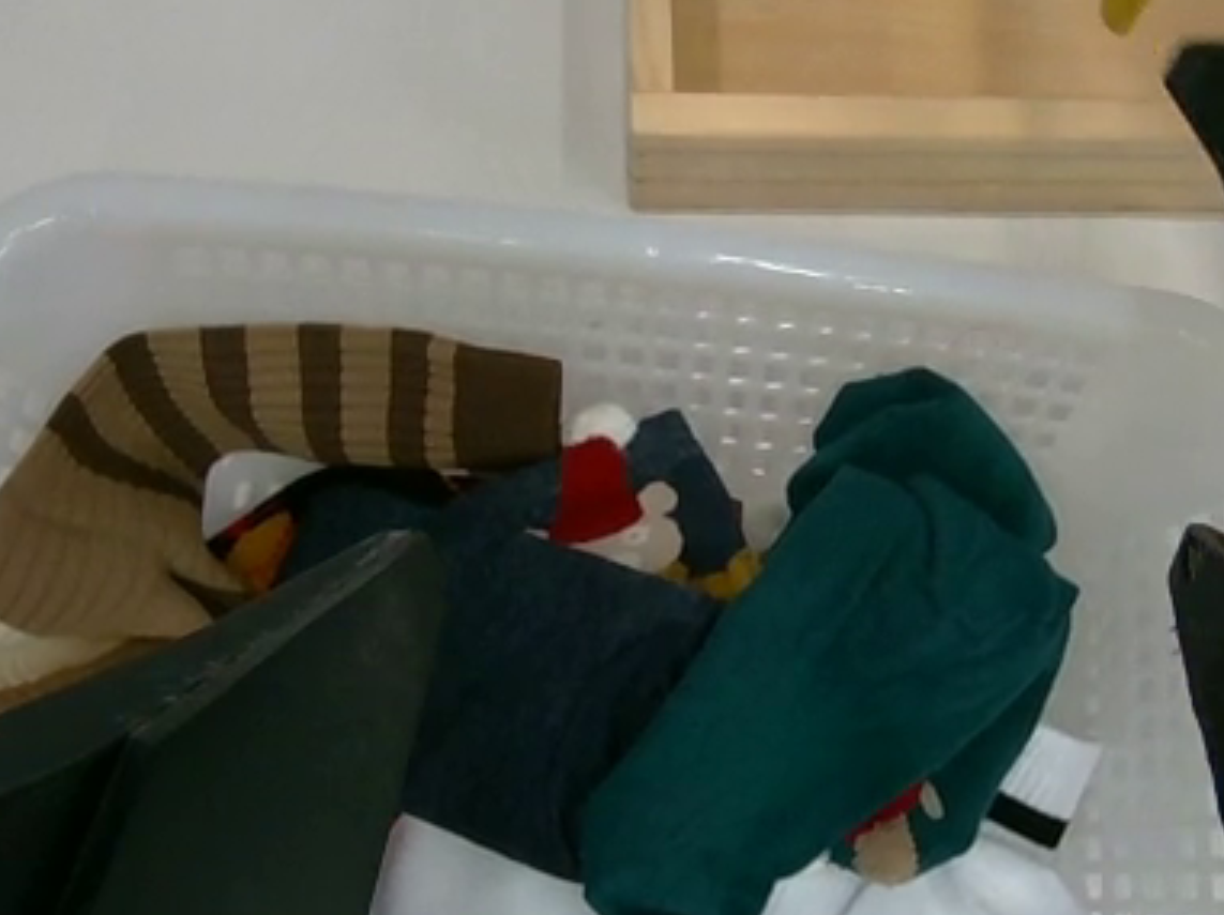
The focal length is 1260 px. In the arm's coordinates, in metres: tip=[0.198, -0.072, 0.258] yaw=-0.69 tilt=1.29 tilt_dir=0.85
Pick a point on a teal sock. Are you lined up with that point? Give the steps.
Teal sock: at (885, 662)
Going straight down, the gripper lands at: (719, 758)
Offset right in the picture ~ 0.042 m
Offset up in the picture ~ 0.026 m
Picture right, in the arm's axes = (cos(yaw), sin(yaw)) = (cos(-0.69), sin(-0.69)) = (0.771, -0.637)
Picture up, in the arm's axes = (-sin(yaw), cos(yaw)) = (0.637, 0.771)
Move = offset right * picture right + offset up * picture up = 0.042 * (0.771, -0.637) + 0.026 * (0.637, 0.771) = (0.049, -0.007) m
Target = tip + move = (0.198, -0.072) + (0.049, -0.007) = (0.247, -0.079) m
Length of the move = sqrt(0.049**2 + (-0.007)**2) = 0.049 m
Lined up (within 0.02 m)? 0.049 >= 0.02, so no
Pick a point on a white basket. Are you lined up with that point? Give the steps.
White basket: at (1148, 412)
Going straight down, the gripper lands at: (719, 758)
Offset right in the picture ~ 0.118 m
Offset up in the picture ~ 0.096 m
Picture right, in the arm's axes = (cos(yaw), sin(yaw)) = (cos(-0.69), sin(-0.69)) = (0.771, -0.637)
Picture up, in the arm's axes = (-sin(yaw), cos(yaw)) = (0.637, 0.771)
Move = offset right * picture right + offset up * picture up = 0.118 * (0.771, -0.637) + 0.096 * (0.637, 0.771) = (0.152, -0.001) m
Target = tip + move = (0.198, -0.072) + (0.152, -0.001) = (0.350, -0.073) m
Length of the move = sqrt(0.152**2 + (-0.001)**2) = 0.152 m
Lined up (within 0.02 m)? 0.152 >= 0.02, so no
